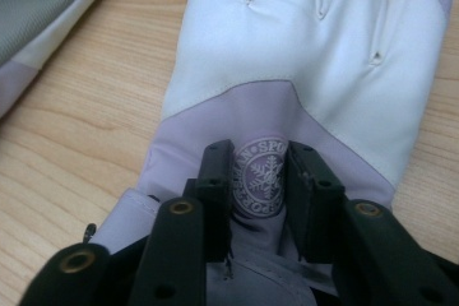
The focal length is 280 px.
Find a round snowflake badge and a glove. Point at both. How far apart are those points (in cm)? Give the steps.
Round snowflake badge: at (258, 168), depth ≈ 9.3 cm
Glove: at (306, 72), depth ≈ 10.9 cm
Difference in the image plane ≈ 4.2 cm
Depth difference = 10.9 - 9.3 = 1.6 cm
Distance = sqrt(difference in the image plane^2 + depth difference^2) = sqrt(4.2^2 + 1.6^2) = 4.5 cm
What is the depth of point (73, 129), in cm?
14.1
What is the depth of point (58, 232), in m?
0.122
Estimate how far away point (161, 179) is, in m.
0.107
